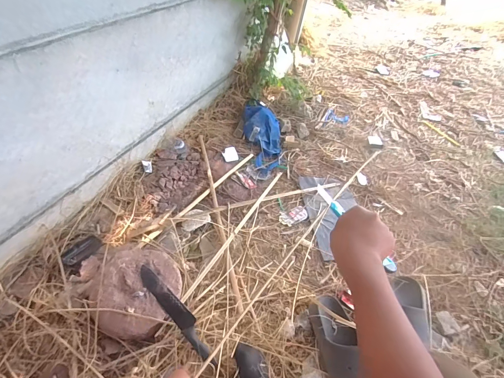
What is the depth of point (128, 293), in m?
0.72
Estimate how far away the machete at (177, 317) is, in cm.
73.8
